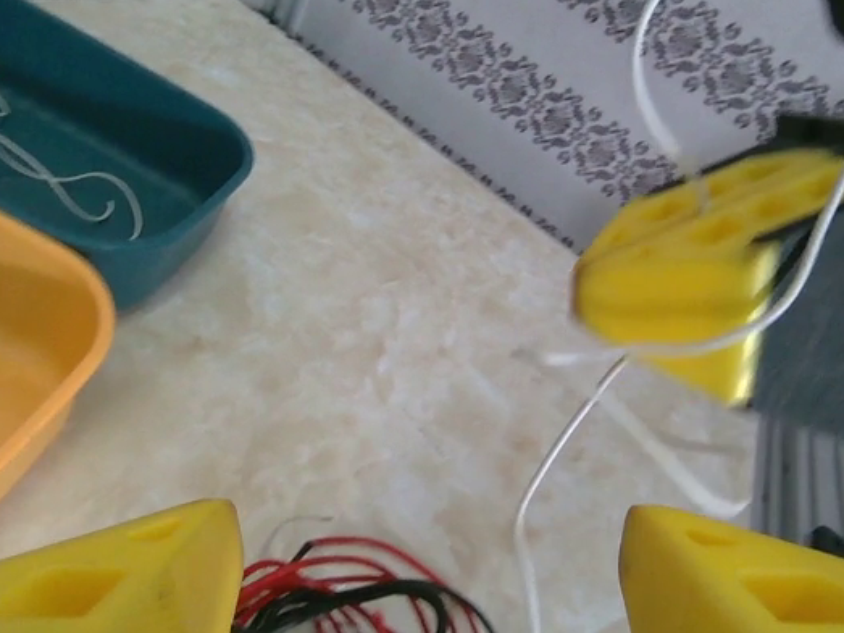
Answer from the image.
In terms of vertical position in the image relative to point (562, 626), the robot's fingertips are further up.
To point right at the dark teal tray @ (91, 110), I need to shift 22.5 cm left and 0.3 cm up.
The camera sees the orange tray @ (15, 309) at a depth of 29.0 cm.
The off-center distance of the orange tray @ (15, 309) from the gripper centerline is 19.2 cm left.
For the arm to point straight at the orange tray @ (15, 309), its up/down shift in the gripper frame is 5.8 cm down.
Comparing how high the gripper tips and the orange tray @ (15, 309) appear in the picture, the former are lower.
